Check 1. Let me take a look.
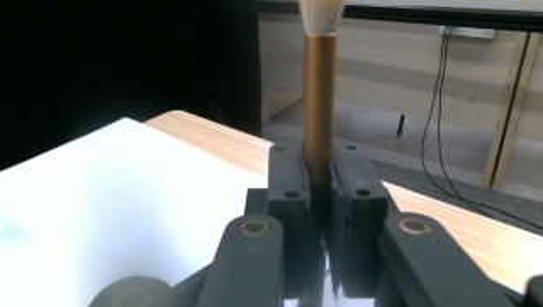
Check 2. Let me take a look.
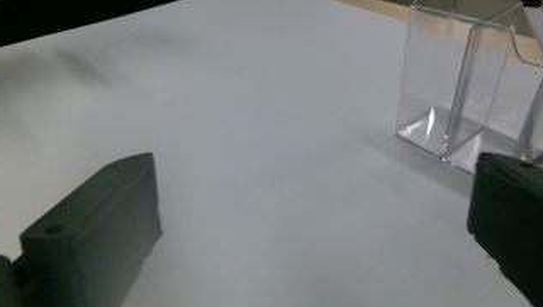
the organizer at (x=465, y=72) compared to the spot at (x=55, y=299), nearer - the spot at (x=55, y=299)
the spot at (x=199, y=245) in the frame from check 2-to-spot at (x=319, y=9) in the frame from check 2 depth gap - 12 in
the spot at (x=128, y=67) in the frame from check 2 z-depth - 17 in
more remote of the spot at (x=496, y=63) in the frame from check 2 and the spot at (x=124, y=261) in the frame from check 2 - the spot at (x=496, y=63) in the frame from check 2
